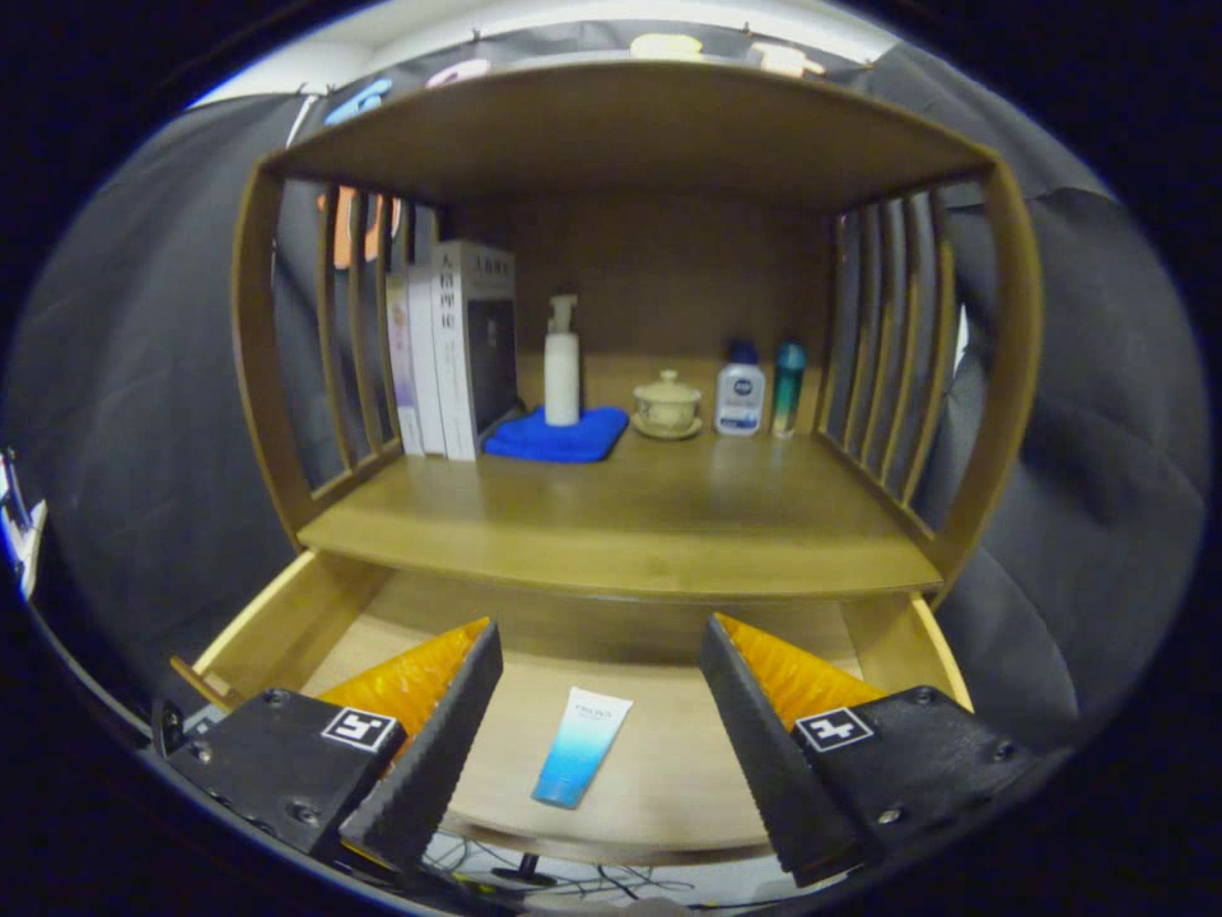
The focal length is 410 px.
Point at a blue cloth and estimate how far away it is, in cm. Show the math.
Pixel: (578, 443)
Edges: (491, 435), (619, 435)
Size in pixels = 619 - 491 = 128 px
Real size ≈ 14.6 cm
Depth = focal length * real size / size in pixels = 410 * 14.6 / 128 = 46.8 cm
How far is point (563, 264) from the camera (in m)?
0.471
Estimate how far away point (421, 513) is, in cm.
32.0
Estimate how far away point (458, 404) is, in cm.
41.0
